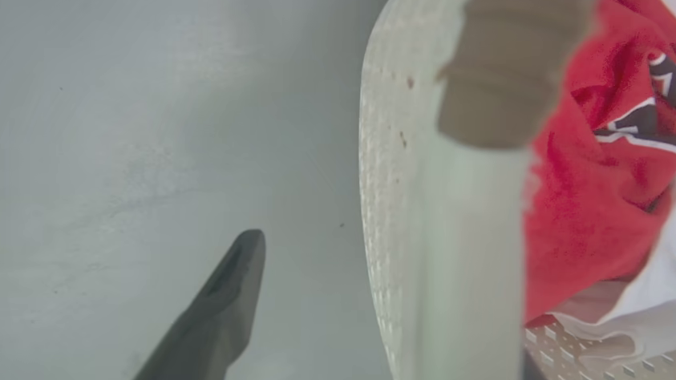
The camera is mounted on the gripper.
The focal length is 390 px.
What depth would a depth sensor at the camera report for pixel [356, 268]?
roughly 24.7 cm
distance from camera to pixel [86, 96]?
roughly 21.0 cm
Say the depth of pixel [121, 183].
roughly 22.0 cm
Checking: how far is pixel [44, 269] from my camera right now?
roughly 22.9 cm
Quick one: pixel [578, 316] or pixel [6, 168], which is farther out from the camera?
pixel [6, 168]
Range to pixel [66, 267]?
roughly 23.1 cm
